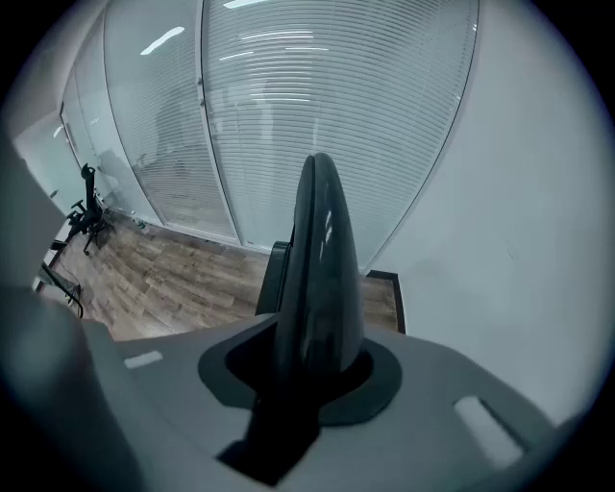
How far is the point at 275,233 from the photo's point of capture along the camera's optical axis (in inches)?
42.15

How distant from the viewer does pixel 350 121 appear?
0.491 meters

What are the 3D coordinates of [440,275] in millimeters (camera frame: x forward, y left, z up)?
(649, -762, -190)

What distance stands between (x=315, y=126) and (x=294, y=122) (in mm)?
95

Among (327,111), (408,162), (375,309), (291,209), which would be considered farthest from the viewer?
(375,309)

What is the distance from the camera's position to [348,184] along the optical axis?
704mm

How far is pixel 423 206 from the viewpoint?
66.4 cm

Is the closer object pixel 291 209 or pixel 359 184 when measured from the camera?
pixel 359 184

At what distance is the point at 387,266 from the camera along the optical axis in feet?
3.754

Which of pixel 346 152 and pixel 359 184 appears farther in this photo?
pixel 359 184

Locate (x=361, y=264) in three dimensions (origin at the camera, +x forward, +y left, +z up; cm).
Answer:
(119.0, -46.4, -19.3)

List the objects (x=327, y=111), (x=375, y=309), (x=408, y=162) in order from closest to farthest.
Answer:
(x=327, y=111), (x=408, y=162), (x=375, y=309)

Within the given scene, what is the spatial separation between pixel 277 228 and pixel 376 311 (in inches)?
40.45

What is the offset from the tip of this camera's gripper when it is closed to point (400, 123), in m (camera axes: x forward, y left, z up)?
(0.337, -0.395, 0.551)

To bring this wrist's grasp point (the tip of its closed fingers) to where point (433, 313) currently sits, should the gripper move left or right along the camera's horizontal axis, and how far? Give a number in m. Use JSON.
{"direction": "right", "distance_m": 0.752}

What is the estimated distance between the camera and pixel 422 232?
0.766 m

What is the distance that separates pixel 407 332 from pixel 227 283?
142.6 cm

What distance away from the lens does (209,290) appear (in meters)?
0.975

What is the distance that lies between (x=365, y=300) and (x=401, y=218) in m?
0.708

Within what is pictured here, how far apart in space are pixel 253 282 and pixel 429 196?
1.282 metres

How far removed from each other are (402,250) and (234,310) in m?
1.294

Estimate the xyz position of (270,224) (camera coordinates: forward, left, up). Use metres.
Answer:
(1.014, 0.264, 0.128)

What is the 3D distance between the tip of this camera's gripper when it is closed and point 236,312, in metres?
1.034

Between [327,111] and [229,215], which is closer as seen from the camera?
[327,111]

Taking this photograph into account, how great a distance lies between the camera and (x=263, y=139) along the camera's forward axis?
23.62 inches

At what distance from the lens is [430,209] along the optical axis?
2.108 ft

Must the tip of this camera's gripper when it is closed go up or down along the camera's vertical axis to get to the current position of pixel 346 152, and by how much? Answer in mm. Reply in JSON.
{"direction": "up", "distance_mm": 466}
